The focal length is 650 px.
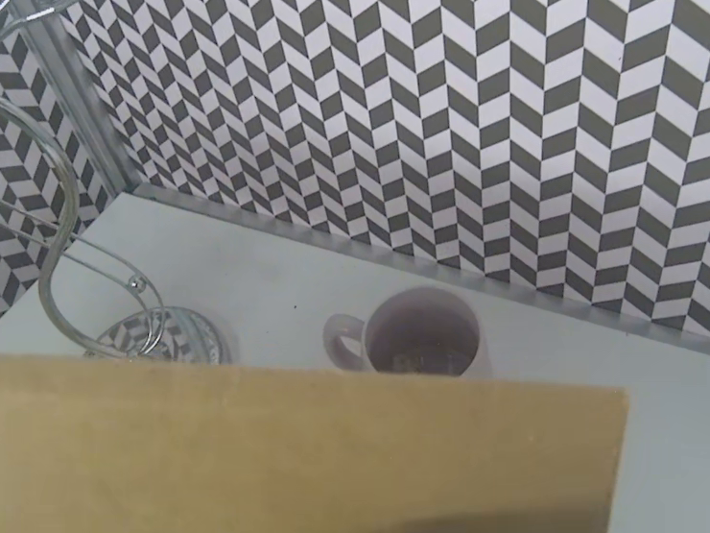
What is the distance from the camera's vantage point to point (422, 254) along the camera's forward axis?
0.64 metres

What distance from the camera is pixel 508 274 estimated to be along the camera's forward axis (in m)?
0.60

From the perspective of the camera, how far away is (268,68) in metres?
0.57

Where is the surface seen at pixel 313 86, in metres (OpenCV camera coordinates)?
(-0.036, -0.149, 0.558)

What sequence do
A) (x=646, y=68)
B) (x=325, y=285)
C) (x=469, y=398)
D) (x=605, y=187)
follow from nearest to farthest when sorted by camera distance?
(x=469, y=398)
(x=646, y=68)
(x=605, y=187)
(x=325, y=285)

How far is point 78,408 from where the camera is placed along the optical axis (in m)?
0.08

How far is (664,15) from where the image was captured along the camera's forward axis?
0.38 m

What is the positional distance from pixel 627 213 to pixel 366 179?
0.742 feet

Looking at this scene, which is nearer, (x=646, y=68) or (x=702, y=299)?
(x=646, y=68)

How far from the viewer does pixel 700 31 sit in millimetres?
378

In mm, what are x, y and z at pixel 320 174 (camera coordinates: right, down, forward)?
(-33, -87, 632)

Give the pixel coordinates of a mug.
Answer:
(419,339)

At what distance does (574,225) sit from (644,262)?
0.06 m

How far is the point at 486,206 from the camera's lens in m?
0.56

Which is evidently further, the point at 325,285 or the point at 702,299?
the point at 325,285

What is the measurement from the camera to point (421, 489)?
3.63 inches

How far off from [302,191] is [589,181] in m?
0.29

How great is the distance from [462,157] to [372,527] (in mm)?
463
